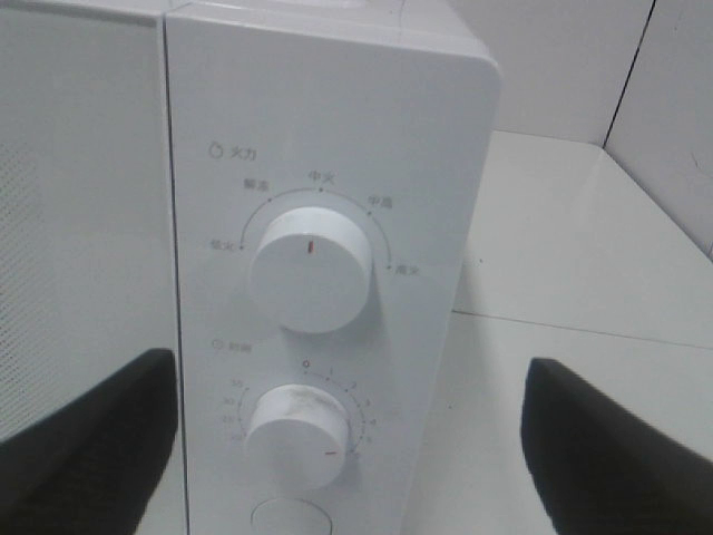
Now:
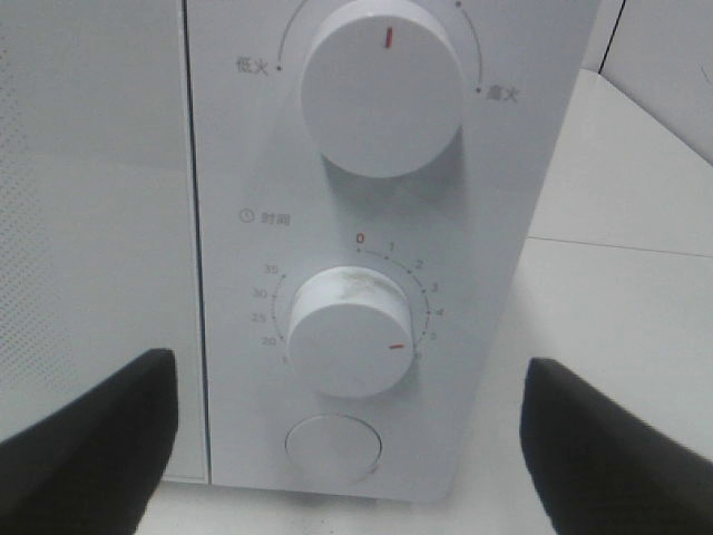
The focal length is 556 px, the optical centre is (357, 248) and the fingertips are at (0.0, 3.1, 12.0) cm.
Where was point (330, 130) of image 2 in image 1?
[273, 300]
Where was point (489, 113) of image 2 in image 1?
[398, 282]
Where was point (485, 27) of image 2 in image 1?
[390, 227]
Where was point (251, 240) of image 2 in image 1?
[221, 361]
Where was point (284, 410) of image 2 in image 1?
[249, 492]
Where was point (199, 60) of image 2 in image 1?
[184, 240]
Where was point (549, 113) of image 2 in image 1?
[444, 281]
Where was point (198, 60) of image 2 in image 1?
[183, 240]
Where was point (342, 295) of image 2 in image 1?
[287, 412]
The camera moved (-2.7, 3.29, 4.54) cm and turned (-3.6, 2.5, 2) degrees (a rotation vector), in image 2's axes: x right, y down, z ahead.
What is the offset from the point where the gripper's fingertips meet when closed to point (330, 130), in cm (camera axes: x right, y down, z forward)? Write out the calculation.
Match in image 1: (273, 300)
Lens distortion: small
Without the rotation = (273, 300) rotated by (3.6, -2.5, -2) degrees = (250, 269)
Parallax in y = 269 - 130 = 139 px
Pixels from centre = 269 - 248 = 21 px
Depth = (focal length * move down - pixels from centre * move ahead) / parallax = (556 * 3.29 - 21 * 4.54) / 139 = (1829.24 - 95.34) / 139 = 1733.9 / 139 = 12.5 cm
Right of the camera = (x - centre x) * depth / focal length = (330 - 357) * 12.5 / 556 = -0.6 cm
Down from the camera = (y - centre y) * depth / focal length = (130 - 248) * 12.5 / 556 = -2.7 cm
Offset = (right, down, depth) - fingertips = (-0.6, -2.7, 12.5) - (0.0, 3.1, 12.0) = (-0.6, -5.8, 0.5) cm
Between the fingers? no
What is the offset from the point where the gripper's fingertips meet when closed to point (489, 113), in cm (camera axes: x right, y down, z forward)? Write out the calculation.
Match in image 1: (398, 282)
Lens distortion: small
Without the rotation = (398, 282) rotated by (3.6, -2.5, -2) degrees = (374, 246)
Parallax in y = 246 - 113 = 133 px
Pixels from centre = 246 - 248 = -2 px
Depth = (focal length * move down - pixels from centre * move ahead) / parallax = (556 * 3.29 - (-2) * 4.54) / 133 = (1829.24 - (-9.08)) / 133 = 1838.32 / 133 = 13.8 cm
Right of the camera = (x - centre x) * depth / focal length = (489 - 357) * 13.8 / 556 = 3.3 cm
Down from the camera = (y - centre y) * depth / focal length = (113 - 248) * 13.8 / 556 = -3.4 cm
Offset = (right, down, depth) - fingertips = (3.3, -3.4, 13.8) - (0.0, 3.1, 12.0) = (3.3, -6.5, 1.8) cm
Between the fingers? no
